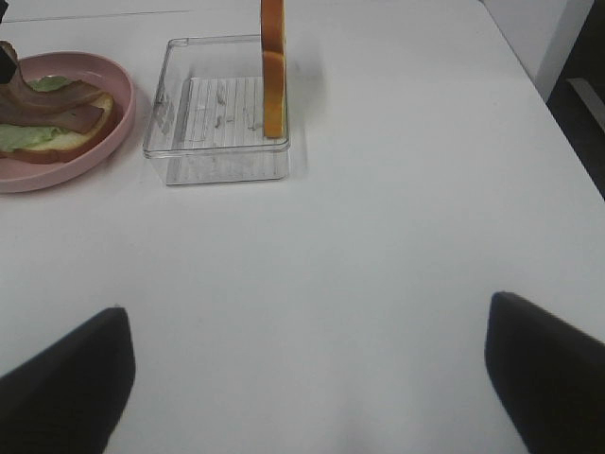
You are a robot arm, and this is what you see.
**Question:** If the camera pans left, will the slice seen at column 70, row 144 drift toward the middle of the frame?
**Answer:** yes

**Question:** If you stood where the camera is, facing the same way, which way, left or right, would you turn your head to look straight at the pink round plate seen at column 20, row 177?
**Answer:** left

